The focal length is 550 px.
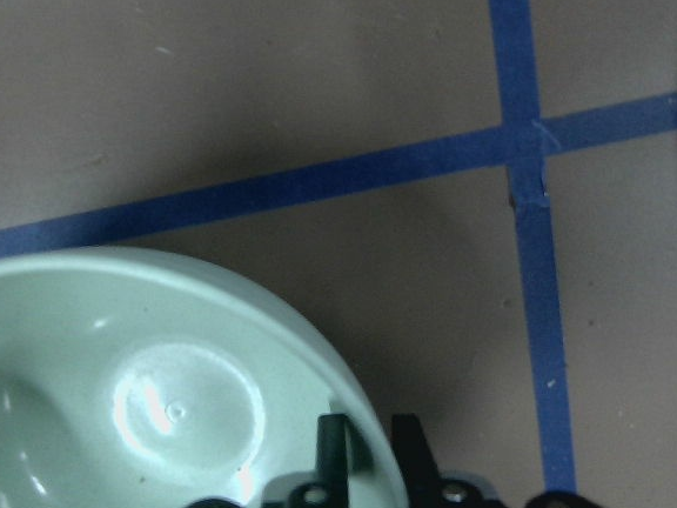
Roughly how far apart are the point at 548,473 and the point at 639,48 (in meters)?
0.130

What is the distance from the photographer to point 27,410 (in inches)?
6.29

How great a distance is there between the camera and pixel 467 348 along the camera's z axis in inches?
6.57

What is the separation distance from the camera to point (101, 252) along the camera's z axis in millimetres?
139

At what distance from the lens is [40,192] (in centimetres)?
15.6

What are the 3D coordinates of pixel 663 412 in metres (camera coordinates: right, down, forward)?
(0.101, 0.049, 0.171)

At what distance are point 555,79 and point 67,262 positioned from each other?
0.130 m

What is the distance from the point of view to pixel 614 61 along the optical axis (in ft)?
0.469

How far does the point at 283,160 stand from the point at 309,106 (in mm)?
16

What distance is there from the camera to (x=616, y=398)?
171 mm

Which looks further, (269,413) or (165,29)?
(269,413)

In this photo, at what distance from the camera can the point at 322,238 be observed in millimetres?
158

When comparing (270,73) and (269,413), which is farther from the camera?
(269,413)

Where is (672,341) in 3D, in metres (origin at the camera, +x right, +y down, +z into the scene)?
(0.100, 0.026, 0.165)

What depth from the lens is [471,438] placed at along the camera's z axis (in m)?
0.176

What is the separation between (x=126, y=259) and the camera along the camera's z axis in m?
0.132

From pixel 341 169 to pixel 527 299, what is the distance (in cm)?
6.7

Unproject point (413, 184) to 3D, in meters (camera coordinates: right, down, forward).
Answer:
(0.021, -0.020, 0.153)

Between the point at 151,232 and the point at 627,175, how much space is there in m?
0.135

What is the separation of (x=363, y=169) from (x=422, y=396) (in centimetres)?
7.3

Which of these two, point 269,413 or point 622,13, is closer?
point 622,13
